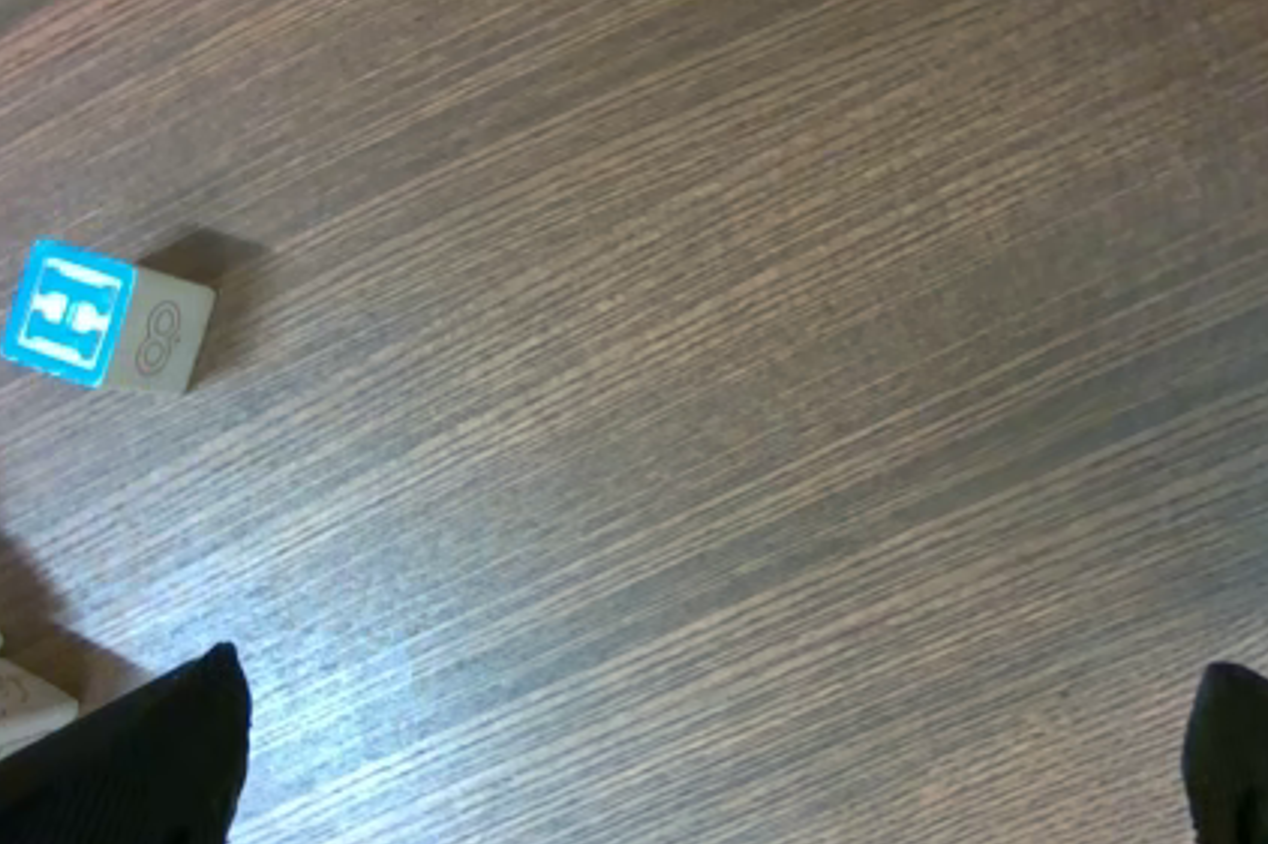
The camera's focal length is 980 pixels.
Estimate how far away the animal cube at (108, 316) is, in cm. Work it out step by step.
True size ~ 3.0 cm
Opposite edges: (87, 386), (126, 263)
Size in the image = sqrt((126 - 87)**2 + (386 - 263)**2) = 129 px
Depth = focal length * true size / size in the image = 980 * 3.0 / 129 = 22.8 cm
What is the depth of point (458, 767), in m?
0.23
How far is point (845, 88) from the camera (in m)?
0.24
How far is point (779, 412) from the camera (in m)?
0.23
